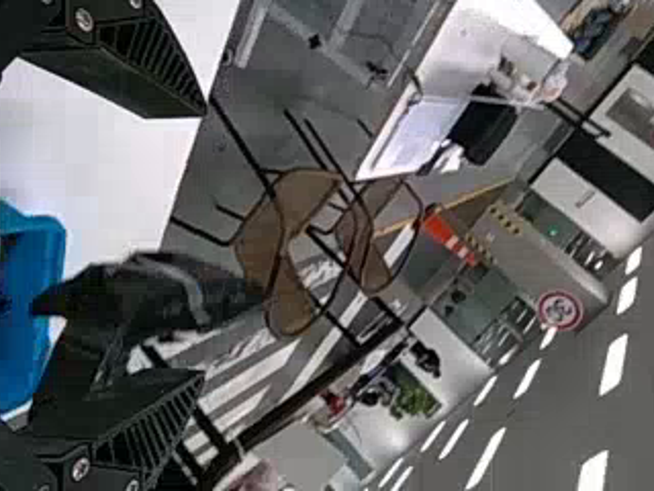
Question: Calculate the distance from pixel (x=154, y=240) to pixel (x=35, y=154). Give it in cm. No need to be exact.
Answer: ~24 centimeters

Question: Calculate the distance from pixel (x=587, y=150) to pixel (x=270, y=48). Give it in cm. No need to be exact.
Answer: ~892 centimeters

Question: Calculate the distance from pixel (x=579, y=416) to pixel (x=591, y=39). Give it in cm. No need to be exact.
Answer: ~393 centimeters

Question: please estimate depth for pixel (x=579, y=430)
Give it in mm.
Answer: ~4116 millimeters

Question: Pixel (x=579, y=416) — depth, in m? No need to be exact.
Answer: ~4.36 meters

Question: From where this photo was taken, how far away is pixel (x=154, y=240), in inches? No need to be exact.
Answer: ~27 inches

